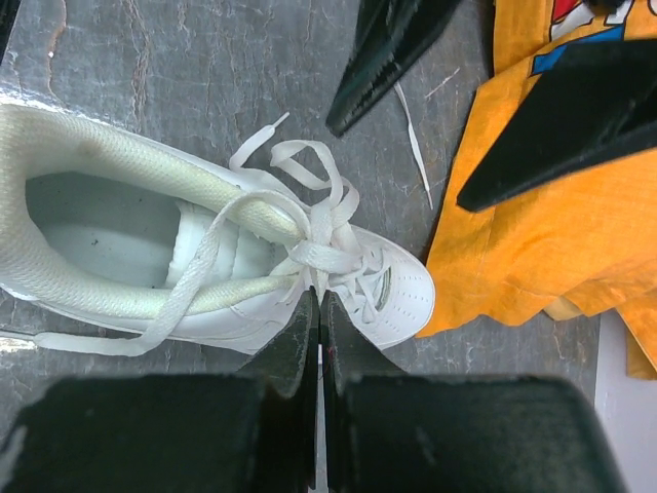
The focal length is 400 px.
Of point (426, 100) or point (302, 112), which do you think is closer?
point (302, 112)

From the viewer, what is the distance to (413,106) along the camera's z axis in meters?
0.364

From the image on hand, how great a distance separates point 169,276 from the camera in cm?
17.7

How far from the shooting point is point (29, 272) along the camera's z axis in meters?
0.121

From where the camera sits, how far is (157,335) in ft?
0.510

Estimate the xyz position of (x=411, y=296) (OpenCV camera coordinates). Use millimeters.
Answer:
(57, 33, 272)

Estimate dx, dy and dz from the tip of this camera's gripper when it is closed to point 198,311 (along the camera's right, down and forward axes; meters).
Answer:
(-0.047, 0.004, 0.005)

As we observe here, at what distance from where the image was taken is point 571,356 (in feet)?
1.716

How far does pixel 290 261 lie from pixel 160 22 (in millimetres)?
181

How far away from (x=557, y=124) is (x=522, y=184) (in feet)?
0.081

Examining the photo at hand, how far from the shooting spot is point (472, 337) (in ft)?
1.326

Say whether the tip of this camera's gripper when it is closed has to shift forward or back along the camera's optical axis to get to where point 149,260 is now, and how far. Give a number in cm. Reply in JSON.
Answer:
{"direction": "forward", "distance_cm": 5.3}

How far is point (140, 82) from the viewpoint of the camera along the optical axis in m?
0.233

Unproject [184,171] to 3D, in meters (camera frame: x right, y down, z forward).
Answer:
(-0.055, -0.029, 0.154)

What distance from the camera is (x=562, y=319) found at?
496 millimetres

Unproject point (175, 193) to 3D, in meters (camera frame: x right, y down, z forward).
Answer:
(-0.060, -0.021, 0.160)

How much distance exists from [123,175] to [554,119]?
162 mm

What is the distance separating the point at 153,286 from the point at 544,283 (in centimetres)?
32.6

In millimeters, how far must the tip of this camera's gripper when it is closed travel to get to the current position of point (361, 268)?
68

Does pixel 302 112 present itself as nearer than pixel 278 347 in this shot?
No

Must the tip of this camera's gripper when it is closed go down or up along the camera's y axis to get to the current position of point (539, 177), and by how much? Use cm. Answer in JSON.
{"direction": "up", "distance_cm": 4.6}

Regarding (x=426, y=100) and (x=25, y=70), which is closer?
(x=25, y=70)

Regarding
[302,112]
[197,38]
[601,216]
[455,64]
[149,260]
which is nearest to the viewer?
[149,260]

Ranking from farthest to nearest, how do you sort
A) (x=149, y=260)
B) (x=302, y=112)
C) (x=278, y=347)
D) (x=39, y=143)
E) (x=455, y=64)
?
(x=455, y=64), (x=302, y=112), (x=149, y=260), (x=39, y=143), (x=278, y=347)

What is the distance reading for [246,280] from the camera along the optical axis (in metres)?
0.161

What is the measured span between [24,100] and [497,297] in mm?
386

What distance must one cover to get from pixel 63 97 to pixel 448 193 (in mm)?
304
